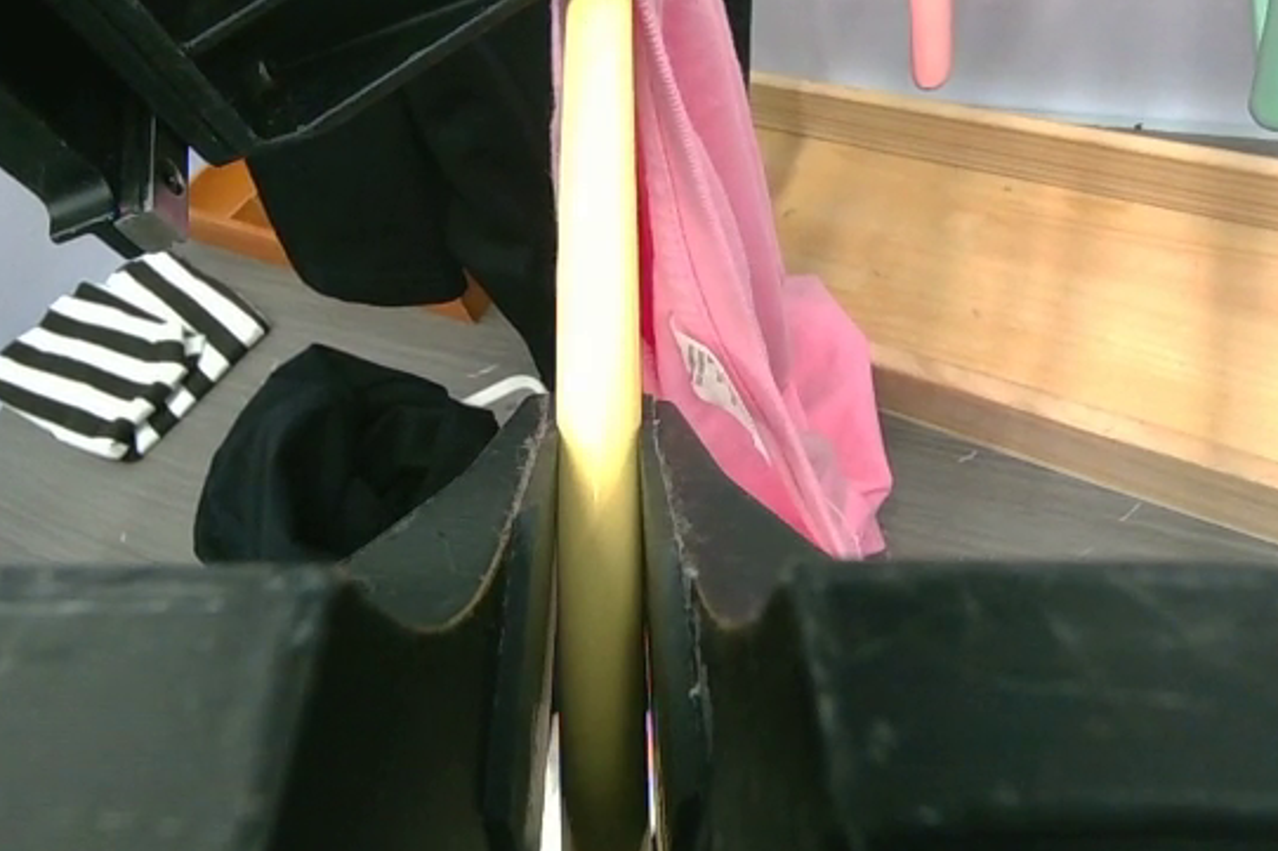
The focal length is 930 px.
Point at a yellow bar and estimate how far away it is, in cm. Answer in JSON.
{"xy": [602, 637], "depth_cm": 11.3}
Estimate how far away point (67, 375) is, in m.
0.77
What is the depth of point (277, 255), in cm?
81.0
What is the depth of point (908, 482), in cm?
55.7
